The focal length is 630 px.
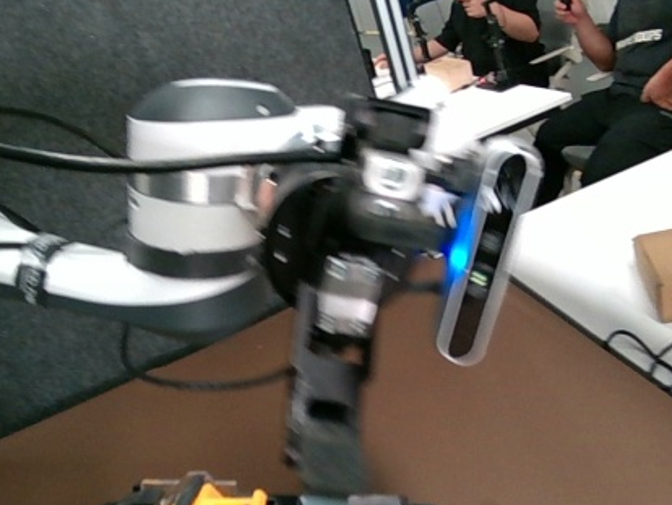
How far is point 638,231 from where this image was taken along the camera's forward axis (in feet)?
3.836

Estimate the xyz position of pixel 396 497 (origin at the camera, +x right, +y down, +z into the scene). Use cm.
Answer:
(1.4, 5.5, 13.7)

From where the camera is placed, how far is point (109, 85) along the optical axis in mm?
1150

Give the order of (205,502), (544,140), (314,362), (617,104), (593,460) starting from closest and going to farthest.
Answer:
1. (205,502)
2. (314,362)
3. (593,460)
4. (617,104)
5. (544,140)

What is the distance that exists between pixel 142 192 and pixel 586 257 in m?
0.963

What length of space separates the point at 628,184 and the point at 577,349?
56.0 cm

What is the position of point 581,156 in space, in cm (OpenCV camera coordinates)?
(88.5, -34.1, 232.1)

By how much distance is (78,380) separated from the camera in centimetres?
129.0

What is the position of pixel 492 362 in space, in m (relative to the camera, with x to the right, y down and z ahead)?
(0.242, 0.172, 0.969)

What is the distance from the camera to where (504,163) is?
0.341 meters

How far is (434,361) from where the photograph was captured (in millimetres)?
1019

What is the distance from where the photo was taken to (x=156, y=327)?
0.391 m

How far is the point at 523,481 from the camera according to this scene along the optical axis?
0.749 m

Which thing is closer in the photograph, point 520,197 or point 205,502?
point 205,502

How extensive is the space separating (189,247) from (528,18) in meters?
2.738

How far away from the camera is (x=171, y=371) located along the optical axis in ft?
4.156

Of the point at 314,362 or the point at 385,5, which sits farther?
the point at 385,5

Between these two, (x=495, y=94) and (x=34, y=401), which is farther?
(x=495, y=94)

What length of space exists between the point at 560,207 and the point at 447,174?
109.9 centimetres

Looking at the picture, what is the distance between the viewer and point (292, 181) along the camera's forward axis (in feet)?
1.150

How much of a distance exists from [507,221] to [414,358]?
73.0cm

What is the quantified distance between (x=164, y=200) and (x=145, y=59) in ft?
2.918

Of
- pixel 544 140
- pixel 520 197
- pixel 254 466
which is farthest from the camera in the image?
pixel 544 140
